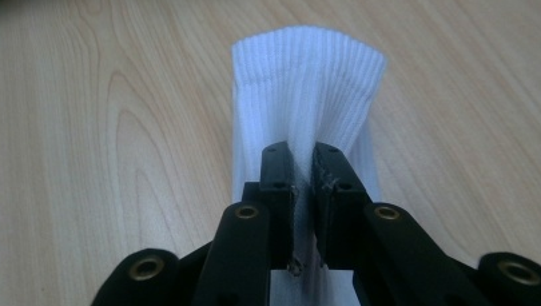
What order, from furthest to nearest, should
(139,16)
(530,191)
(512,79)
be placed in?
(139,16) > (512,79) > (530,191)

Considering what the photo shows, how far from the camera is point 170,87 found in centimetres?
16.9

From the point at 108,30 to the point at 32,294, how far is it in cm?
15.5

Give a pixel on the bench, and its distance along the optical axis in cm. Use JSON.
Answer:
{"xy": [88, 128], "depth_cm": 16.0}

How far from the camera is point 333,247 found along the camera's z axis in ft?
0.255

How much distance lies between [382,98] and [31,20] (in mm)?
231

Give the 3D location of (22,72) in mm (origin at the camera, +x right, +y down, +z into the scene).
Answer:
(-152, -49, 176)

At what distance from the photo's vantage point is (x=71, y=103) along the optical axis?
0.167 m

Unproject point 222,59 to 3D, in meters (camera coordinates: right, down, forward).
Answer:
(-0.029, -0.057, 0.176)

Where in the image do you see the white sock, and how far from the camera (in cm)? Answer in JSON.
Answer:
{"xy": [307, 80], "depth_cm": 12.4}

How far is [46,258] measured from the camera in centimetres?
13.5

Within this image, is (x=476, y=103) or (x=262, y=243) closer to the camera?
(x=262, y=243)

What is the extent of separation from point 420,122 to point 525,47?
8.9 centimetres

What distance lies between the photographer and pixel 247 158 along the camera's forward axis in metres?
0.133

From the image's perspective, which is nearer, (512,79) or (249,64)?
(249,64)

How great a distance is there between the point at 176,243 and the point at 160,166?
0.134 ft

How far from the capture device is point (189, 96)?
16.7cm

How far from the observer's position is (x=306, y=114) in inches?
4.64

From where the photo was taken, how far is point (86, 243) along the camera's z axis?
5.39 inches
